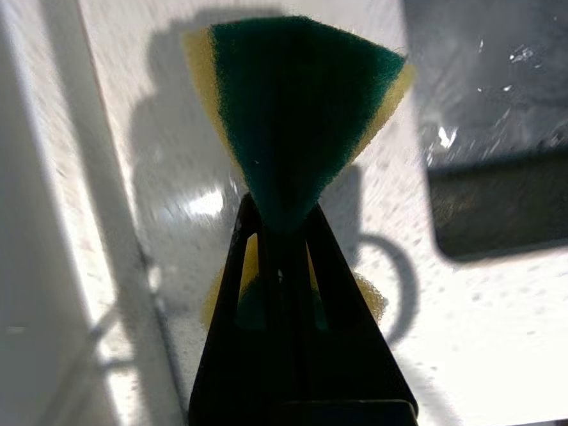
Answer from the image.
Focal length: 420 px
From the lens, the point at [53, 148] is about 17.1 cm away.
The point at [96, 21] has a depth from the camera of 19.3 cm.
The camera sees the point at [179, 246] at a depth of 21.9 cm.
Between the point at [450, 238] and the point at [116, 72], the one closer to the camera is the point at [116, 72].
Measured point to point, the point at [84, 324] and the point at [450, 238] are 18.9 cm apart.
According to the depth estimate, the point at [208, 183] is 21.3 cm from the camera.
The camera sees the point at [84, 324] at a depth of 18.1 cm.
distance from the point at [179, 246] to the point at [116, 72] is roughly 9.4 cm
